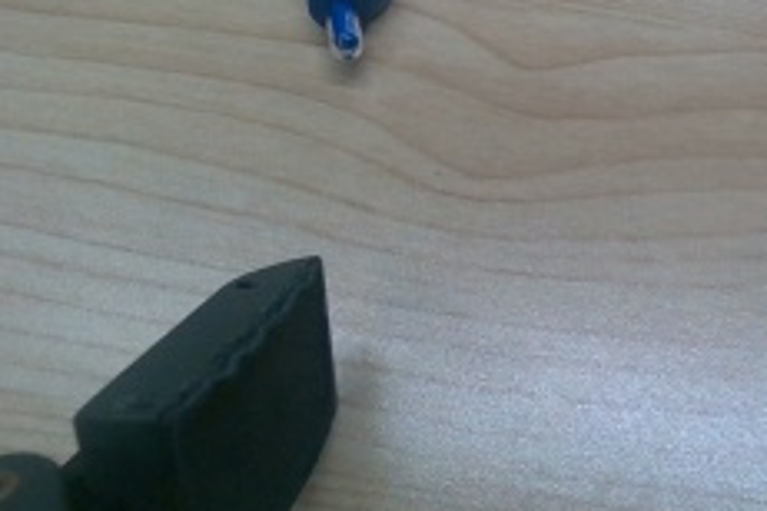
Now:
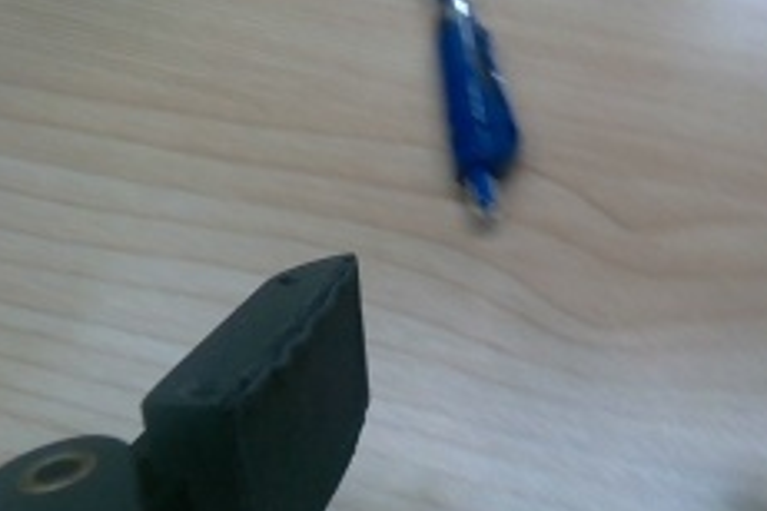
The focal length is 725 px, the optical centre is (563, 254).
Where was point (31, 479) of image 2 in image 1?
on the gripper
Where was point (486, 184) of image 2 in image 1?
[350, 24]
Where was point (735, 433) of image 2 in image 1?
[638, 287]
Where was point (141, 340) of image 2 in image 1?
out of view
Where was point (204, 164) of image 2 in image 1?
[22, 20]
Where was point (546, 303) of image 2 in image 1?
[419, 154]
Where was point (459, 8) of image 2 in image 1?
out of view
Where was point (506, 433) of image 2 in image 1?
[366, 299]
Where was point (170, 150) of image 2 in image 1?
out of view
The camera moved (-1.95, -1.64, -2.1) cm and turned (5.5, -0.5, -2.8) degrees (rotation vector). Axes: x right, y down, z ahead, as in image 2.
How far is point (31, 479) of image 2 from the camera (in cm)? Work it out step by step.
In image 1: it moves with the camera, so can't triangulate
Estimated depth ≈ 6.0 cm
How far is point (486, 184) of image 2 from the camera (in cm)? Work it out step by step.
In image 1: (350, 24)
Lens distortion: small
With the camera's turn undone = (350, 24) rotated by (-5.5, 0.5, 2.8) degrees = (372, 89)
Disparity in x = 372 − 486 = -114 px
Pixels from centre = 372 − 563 = -191 px
Depth = (focal length × move right − pixels from centre × move ahead) ÷ disparity = (725 × (-1.95) − (-191) × (-2.1)) ÷ (-114) = (-1413.75 − 401.1) ÷ (-114) = -1814.85 ÷ (-114) = 15.9 cm
